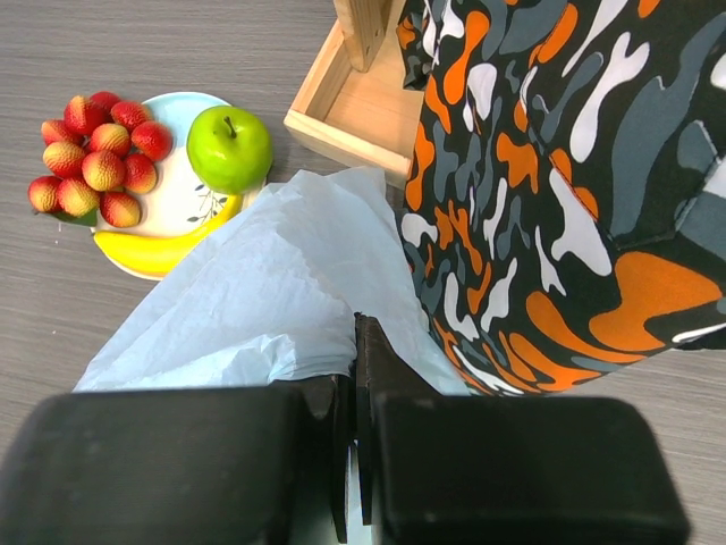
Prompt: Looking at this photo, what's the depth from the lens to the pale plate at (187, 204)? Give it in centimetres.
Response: Its depth is about 46.9 centimetres.

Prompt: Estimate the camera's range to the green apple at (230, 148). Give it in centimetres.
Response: Somewhere near 39.3 centimetres.

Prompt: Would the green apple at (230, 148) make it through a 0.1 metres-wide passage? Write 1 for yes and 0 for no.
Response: 1

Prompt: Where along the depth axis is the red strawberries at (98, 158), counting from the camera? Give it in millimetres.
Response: Around 414 millimetres.

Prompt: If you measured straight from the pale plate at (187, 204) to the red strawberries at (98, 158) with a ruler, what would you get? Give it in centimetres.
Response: My estimate is 9.1 centimetres.

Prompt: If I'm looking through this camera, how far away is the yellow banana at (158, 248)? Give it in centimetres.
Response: Roughly 43.5 centimetres from the viewpoint.

